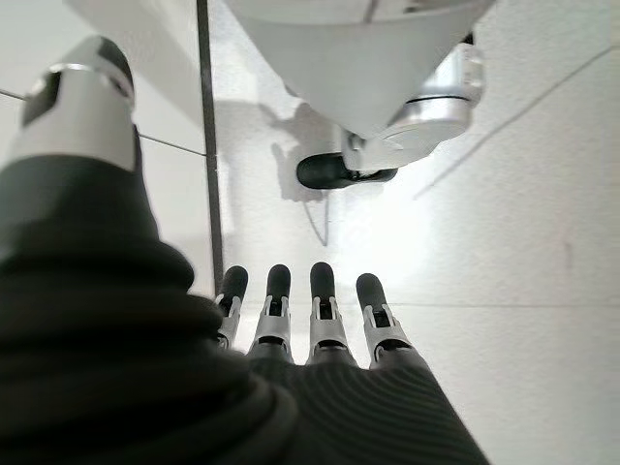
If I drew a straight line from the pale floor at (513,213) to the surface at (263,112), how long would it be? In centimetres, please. 47.5
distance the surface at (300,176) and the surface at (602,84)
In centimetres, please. 49.9
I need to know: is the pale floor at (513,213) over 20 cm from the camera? Yes
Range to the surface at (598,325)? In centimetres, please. 52.2
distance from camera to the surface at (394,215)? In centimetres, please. 56.0
